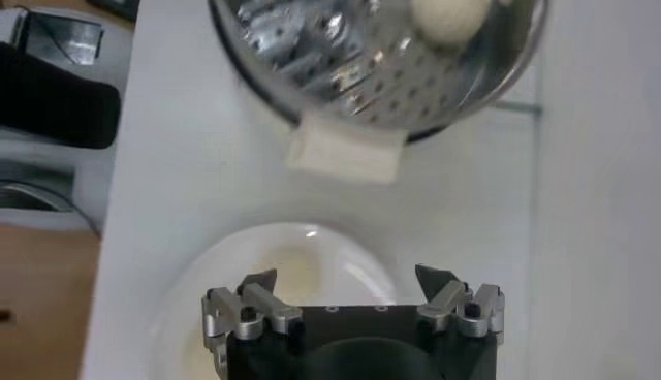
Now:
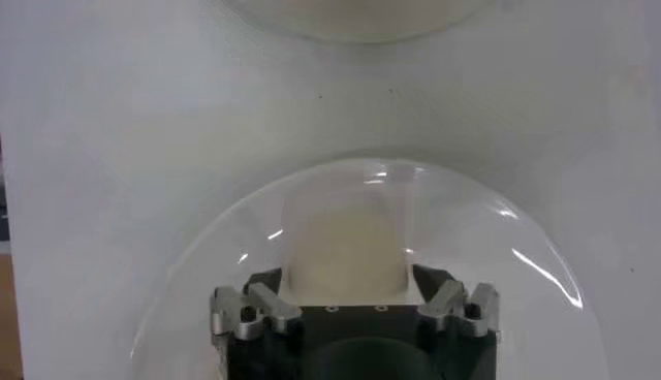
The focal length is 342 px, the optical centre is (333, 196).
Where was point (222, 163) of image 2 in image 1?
[232, 206]
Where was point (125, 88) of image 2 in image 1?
[188, 154]
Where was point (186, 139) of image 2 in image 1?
[215, 189]
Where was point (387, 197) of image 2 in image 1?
[316, 243]
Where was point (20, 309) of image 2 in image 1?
[100, 263]
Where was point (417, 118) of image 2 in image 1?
[341, 203]
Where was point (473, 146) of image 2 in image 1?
[367, 224]
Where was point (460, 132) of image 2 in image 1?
[362, 216]
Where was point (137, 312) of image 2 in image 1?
[166, 278]
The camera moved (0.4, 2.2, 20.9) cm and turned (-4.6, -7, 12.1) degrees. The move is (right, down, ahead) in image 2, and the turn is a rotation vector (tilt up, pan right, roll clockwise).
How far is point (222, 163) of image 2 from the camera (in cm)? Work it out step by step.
Same point in image 1: (232, 206)
Lens distortion: small
Corrected for the turn = (232, 206) rotated by (4.6, 7, -12.1) degrees = (277, 195)
Parallax in x = 277 − 222 = 55 px
Pixels from centre = 277 − 333 = -56 px
Depth = (focal length × move right − pixels from centre × move ahead) / parallax = (342 × 0.4 − (-56) × 20.9) / 55 = (136.8 − (-1170.4)) / 55 = 1307.2 / 55 = 23.8 cm
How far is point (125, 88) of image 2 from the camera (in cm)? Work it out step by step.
Same point in image 1: (188, 154)
Lens distortion: small
Corrected for the turn = (188, 154) rotated by (4.6, 7, -12.1) degrees = (226, 155)
Parallax in x = 226 − 125 = 101 px
Pixels from centre = 226 − 333 = -107 px
Depth = (focal length × move right − pixels from centre × move ahead) / parallax = (342 × 0.4 − (-107) × 20.9) / 101 = (136.8 − (-2236.3)) / 101 = 2373.1 / 101 = 23.5 cm
